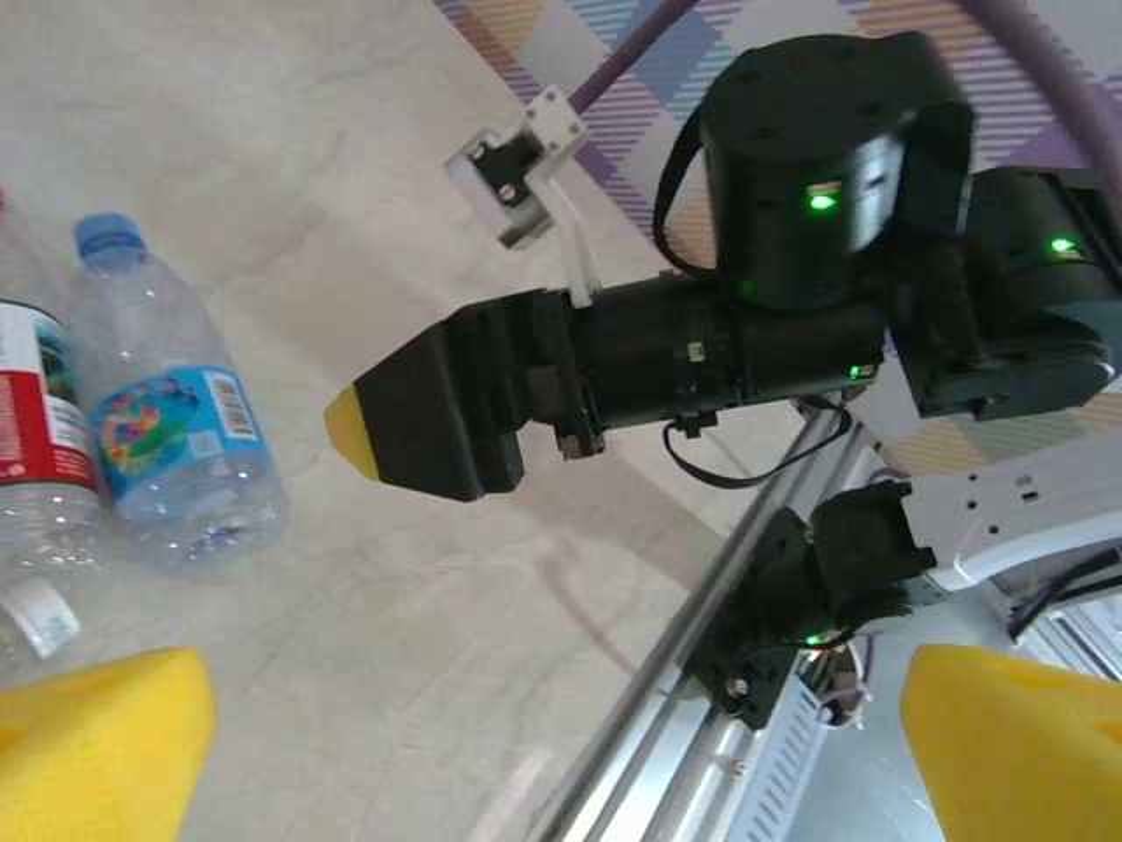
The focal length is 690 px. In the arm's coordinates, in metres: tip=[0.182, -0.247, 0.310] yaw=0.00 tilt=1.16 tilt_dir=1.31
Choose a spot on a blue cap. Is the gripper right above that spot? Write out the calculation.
Blue cap: at (99, 232)
Spot straight below the gripper: below the picture
Error right in the picture ≈ -0.137 m
Error up in the picture ≈ 0.269 m
Picture right, in the arm's axes = (cos(yaw), sin(yaw)) = (cos(0.00), sin(0.00)) = (1.000, 0.000)
Picture up, in the arm's axes = (-sin(yaw), cos(yaw)) = (0.000, 1.000)
Move = error right × picture right + error up × picture up = -0.137 × (1.000, 0.000) + 0.269 × (0.000, 1.000) = (-0.137, 0.269) m
New position = tip + move = (0.182, -0.247) + (-0.137, 0.269) = (0.045, 0.022) m
Length of the move = √((-0.137)² + 0.269²) = 0.302 m
Lined up (within 0.02 m)? 0.302 ≥ 0.02, so no
